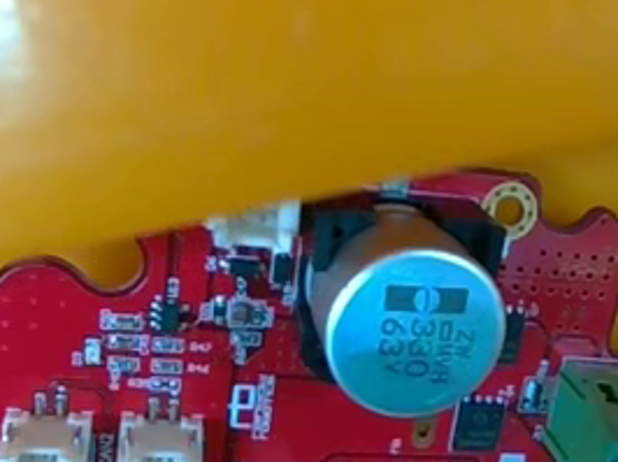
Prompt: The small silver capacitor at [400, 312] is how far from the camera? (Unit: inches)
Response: Roughly 3.0 inches

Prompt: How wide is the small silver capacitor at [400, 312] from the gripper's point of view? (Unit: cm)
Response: Roughly 1.7 centimeters

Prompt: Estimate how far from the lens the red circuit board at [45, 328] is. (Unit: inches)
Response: Roughly 3.4 inches

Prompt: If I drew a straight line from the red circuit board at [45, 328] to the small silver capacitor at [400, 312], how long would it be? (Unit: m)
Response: Roughly 0.036 meters

